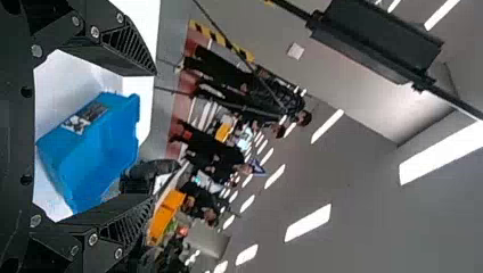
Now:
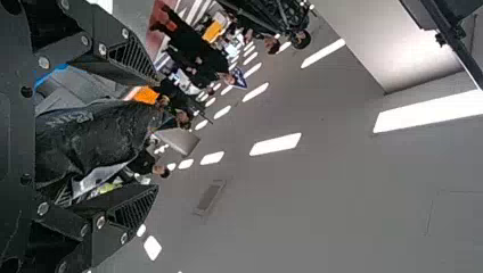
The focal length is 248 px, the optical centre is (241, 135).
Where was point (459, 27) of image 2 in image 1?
[427, 76]
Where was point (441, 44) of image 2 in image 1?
[420, 92]
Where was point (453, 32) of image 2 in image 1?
[426, 80]
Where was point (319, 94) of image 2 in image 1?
[336, 163]
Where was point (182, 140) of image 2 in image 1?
[212, 242]
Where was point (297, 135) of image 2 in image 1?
[328, 207]
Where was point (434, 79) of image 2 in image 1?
[436, 121]
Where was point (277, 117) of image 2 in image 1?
[302, 195]
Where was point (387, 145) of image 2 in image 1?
[420, 193]
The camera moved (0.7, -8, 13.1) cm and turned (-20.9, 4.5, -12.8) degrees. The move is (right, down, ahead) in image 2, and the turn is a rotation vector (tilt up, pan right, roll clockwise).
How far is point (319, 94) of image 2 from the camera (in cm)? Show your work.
In image 1: (336, 163)
Lens distortion: small
Corrected for the turn = (336, 163) rotated by (20.9, -4.5, 12.8) degrees = (317, 91)
Disparity in y = 91 - 94 = -3 px, too small to triangulate
Depth ≈ 383.6 cm
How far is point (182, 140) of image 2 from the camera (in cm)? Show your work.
In image 1: (212, 242)
Lens distortion: small
Corrected for the turn = (212, 242) rotated by (20.9, -4.5, 12.8) degrees = (183, 137)
Disparity in y = 137 - 140 = -3 px, too small to triangulate
Depth ≈ 770.4 cm
